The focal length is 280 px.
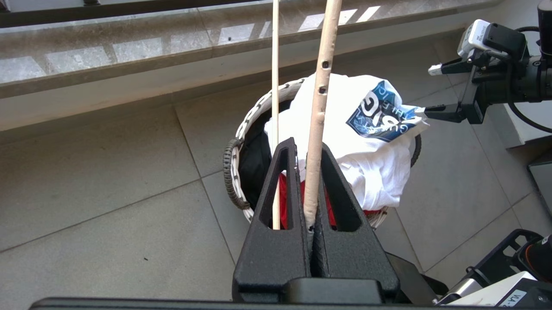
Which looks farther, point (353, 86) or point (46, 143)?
point (46, 143)

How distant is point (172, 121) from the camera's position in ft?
2.757

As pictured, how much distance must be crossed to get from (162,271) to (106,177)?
295 mm

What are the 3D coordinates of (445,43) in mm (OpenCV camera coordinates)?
(822, -557, 1359)

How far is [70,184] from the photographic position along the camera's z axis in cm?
72.1

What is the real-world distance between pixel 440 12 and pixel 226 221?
1003 mm

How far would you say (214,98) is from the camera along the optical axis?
2.956 feet

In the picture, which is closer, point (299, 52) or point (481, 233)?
point (299, 52)

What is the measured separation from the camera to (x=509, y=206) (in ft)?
4.246

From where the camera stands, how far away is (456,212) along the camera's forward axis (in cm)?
116.1

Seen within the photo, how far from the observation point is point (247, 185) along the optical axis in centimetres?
58.3

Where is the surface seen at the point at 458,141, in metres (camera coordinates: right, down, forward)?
(0.803, -0.070, 1.236)

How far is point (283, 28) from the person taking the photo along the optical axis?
2.346 feet

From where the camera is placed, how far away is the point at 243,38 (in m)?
0.666

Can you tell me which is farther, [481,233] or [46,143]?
[481,233]

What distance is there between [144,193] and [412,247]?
37.18 inches

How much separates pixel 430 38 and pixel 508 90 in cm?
107.6

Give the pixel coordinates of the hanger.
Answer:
(317, 125)
